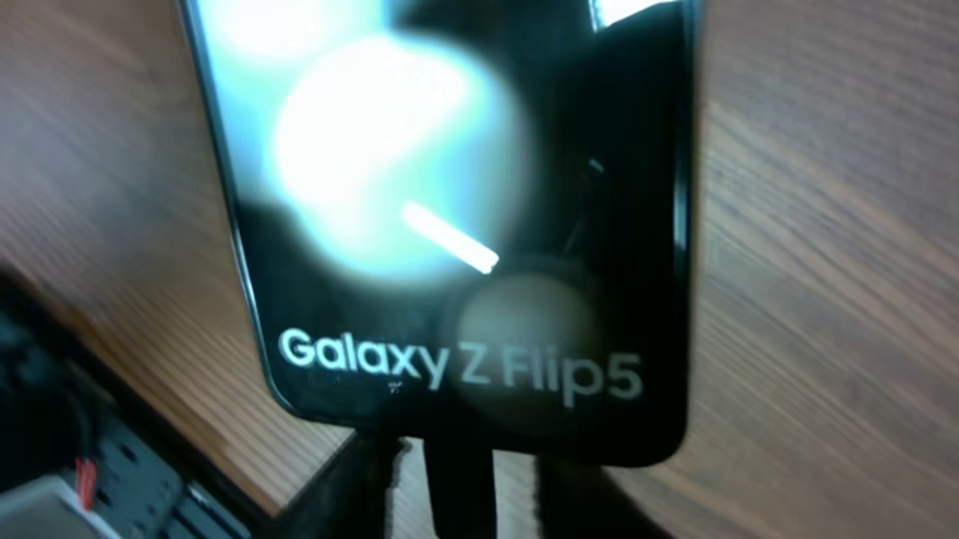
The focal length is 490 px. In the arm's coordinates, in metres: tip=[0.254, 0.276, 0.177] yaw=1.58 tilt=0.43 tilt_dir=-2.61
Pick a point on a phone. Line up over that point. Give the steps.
Phone: at (454, 135)
Where the gripper would land: (474, 445)
Error right in the image ≈ 0.005 m, ignoring height (the point only appears left of the landing spot because of the viewpoint)
Error up in the image ≈ 0.052 m
Image right, in the arm's axes = (cos(yaw), sin(yaw)) = (cos(1.58), sin(1.58)) = (-0.009, 1.000)
Image up, in the arm's axes = (-sin(yaw), cos(yaw)) = (-1.000, -0.009)
Move = error right × image right + error up × image up = 0.005 × (-0.009, 1.000) + 0.052 × (-1.000, -0.009) = (-0.052, 0.005) m
Goal = tip + move = (0.254, 0.276) + (-0.052, 0.005) = (0.202, 0.281) m
Length of the move = √((-0.052)² + 0.005²) = 0.052 m
Lined up before the move (within 0.02 m)? 0.052 ≥ 0.02, so no
